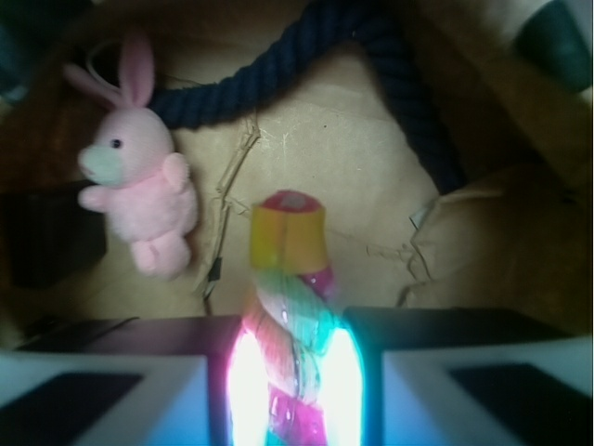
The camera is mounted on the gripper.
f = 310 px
How far back from the lens is the spot at column 105, row 238?
It's about 161 millimeters away.
What's the depth of the spot at column 376, row 115 in this frame?
About 149 millimeters.
does the camera sit more than 80 millimeters from the spot at column 252, row 124
Yes
Can you estimate how far the spot at column 129, row 234 is from the spot at column 219, row 216?
Close to 44 millimeters.
What depth does the camera see the spot at column 433, row 259 at?
The camera is 159 millimeters from the spot at column 433, row 259.
Could you tell me how far apart the spot at column 376, row 115 and the spot at column 433, row 259 really are?
approx 80 millimeters
Estimate the distance between the camera and the spot at column 129, row 234.
I'd say 139 millimeters.
How far away does the spot at column 490, row 176 sit from the point where this was shot?
Around 143 millimeters.
